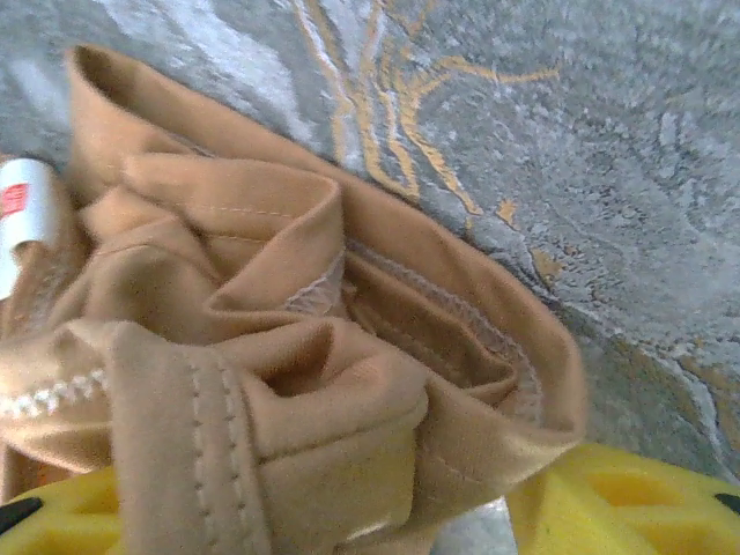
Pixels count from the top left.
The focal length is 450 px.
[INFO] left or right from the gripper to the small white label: left
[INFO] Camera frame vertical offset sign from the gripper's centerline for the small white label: up
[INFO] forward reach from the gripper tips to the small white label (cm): 4
